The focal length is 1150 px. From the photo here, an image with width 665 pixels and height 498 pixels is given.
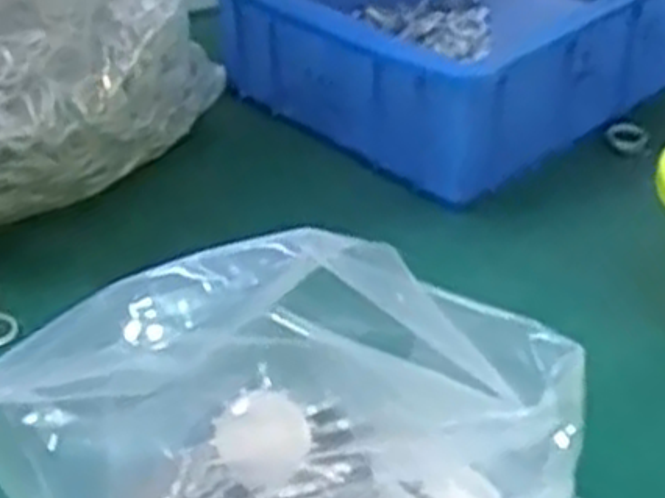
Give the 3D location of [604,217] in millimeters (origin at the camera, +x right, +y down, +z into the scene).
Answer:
(134, -16, 581)

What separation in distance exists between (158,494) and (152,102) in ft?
0.704

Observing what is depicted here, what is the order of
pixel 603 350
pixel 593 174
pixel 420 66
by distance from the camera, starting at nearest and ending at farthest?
pixel 603 350, pixel 420 66, pixel 593 174

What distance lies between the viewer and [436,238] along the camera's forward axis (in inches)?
21.08

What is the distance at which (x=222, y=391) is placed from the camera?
0.373 m

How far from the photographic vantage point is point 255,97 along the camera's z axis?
66.2 centimetres

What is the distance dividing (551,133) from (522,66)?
6.3cm

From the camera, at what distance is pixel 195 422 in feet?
1.227

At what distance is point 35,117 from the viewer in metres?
0.458

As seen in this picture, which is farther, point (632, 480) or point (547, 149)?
point (547, 149)

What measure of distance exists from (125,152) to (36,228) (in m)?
0.056

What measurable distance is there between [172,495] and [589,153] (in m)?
0.344

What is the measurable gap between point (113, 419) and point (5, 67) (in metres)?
0.178

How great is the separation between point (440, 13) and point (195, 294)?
46.5 cm

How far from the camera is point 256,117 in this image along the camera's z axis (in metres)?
0.644

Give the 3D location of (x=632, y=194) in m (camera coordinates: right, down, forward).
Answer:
(0.151, -0.028, 0.595)

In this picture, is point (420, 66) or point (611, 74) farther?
point (611, 74)

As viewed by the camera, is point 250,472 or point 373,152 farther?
point 373,152

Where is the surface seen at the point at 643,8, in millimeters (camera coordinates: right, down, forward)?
(164, -127, 614)

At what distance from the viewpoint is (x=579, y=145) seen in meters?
0.624

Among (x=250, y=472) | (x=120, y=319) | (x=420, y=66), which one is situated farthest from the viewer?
(x=420, y=66)

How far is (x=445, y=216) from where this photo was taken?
0.562 meters

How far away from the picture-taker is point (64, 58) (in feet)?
1.536
